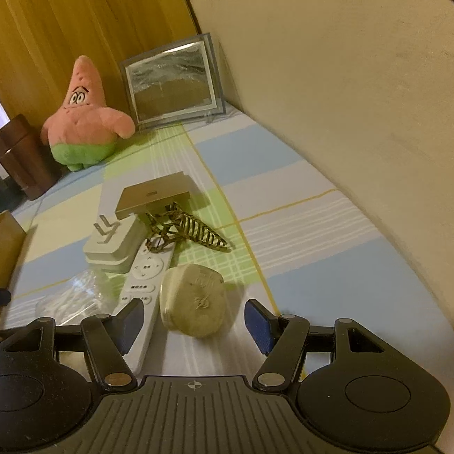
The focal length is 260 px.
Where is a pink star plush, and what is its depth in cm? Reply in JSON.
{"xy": [83, 122], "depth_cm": 43.5}
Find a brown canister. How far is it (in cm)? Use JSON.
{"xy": [20, 157], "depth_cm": 46.6}
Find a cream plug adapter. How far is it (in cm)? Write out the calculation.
Position in the image: (115, 246)
Opposite edges: (100, 268), (127, 216)
Apparent size = √((127 - 100)² + (268 - 216)²) = 59 px
Actual size ≈ 6.3 cm
Distance from the camera = focal length · actual size / apparent size = 260 · 6.3 / 59 = 27.8 cm
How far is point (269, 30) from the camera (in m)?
0.222
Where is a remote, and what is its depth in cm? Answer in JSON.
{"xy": [143, 279], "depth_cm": 22.8}
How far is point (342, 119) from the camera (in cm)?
19.2
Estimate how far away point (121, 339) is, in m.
0.095
